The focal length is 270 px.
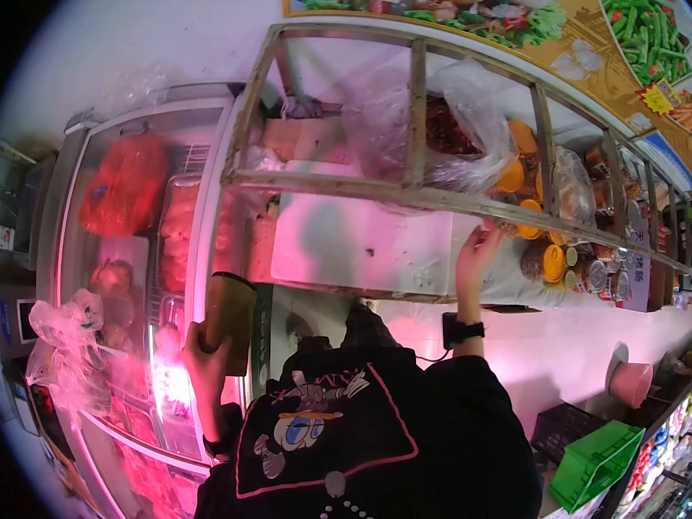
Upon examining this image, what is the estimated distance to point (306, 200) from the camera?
61.3cm

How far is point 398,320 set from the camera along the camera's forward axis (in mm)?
1308

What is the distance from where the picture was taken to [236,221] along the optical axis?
0.699 m

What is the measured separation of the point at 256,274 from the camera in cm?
61.0

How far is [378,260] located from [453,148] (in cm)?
30.4

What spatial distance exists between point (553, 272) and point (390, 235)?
0.442 metres

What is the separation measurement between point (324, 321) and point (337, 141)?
0.909 meters

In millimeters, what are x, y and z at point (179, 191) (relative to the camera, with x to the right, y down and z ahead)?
(-562, -225, 746)

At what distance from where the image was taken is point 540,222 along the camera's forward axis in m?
0.361

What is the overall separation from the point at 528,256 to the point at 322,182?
0.592m

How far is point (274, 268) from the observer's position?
61.1 centimetres

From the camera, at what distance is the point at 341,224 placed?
0.618 metres

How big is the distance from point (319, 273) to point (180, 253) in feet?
1.563

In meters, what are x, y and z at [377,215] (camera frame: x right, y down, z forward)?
(0.073, -0.104, 0.619)

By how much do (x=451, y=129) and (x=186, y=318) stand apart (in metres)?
0.703

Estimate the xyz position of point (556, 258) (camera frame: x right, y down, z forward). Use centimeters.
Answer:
(54.0, -0.3, 53.0)

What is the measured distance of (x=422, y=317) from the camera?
1.186 metres

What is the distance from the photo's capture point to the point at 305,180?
0.366 metres
